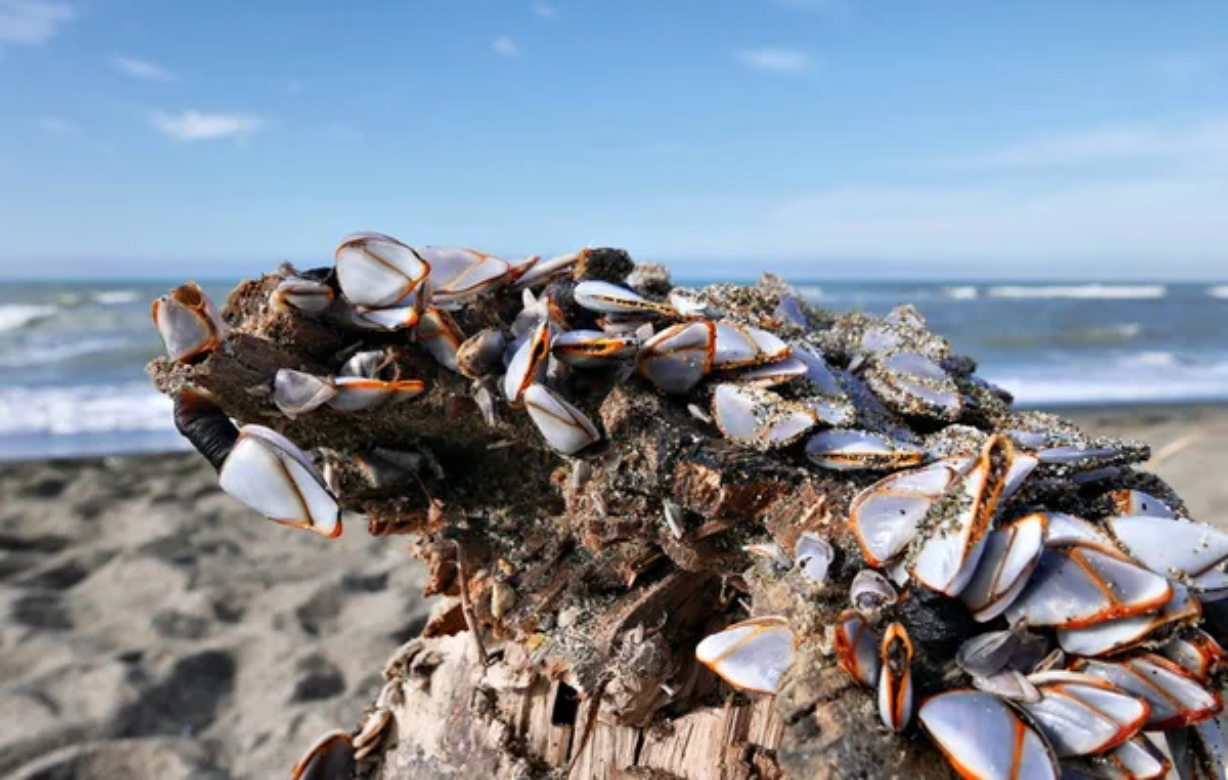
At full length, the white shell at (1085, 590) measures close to 32 millimetres.
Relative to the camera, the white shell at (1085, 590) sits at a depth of 206 millimetres.
